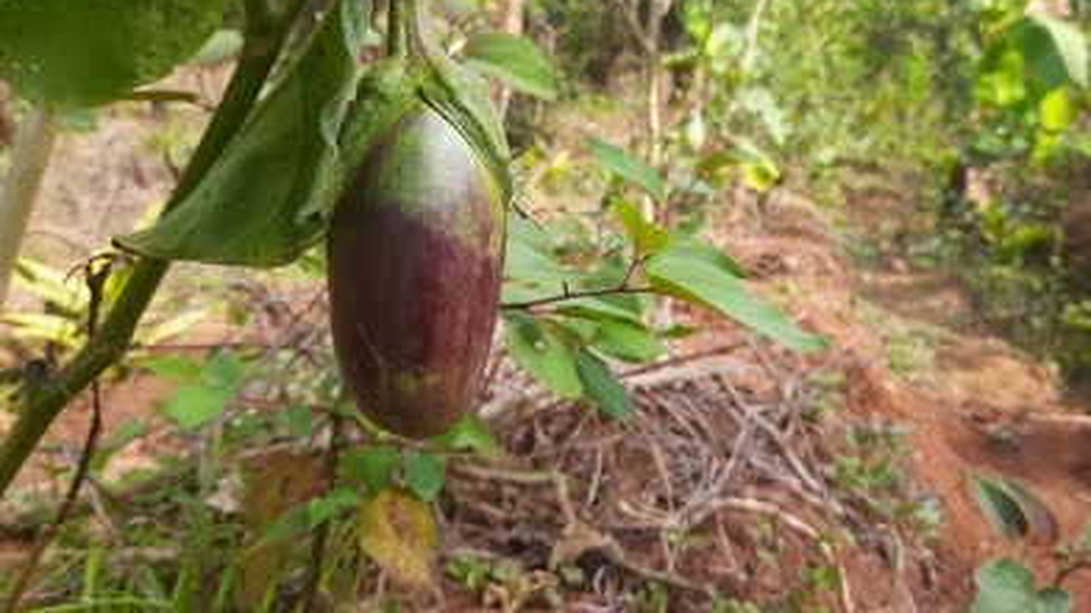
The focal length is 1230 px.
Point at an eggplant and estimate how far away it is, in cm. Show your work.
Position in the image: (416, 274)
Opposite edges: (407, 436), (424, 104)
Size in pixels = √((424 − 407)² + (436 − 104)²) = 332 px
True size ≈ 8.6 cm
Depth = focal length × true size ÷ size in pixels = 1230 × 8.6 ÷ 332 = 31.9 cm
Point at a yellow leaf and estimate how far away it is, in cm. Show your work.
Position in the image: (399, 536)
Opposite edges: (379, 491), (418, 586)
Size in pixels = √((418 − 379)² + (586 − 491)²) = 103 px
True size ≈ 5.1 cm
Depth = focal length × true size ÷ size in pixels = 1230 × 5.1 ÷ 103 = 60.9 cm
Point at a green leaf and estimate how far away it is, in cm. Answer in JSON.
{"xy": [276, 149], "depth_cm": 35.2}
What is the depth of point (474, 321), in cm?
32.5
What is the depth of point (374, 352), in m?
0.319
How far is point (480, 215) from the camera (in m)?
0.320
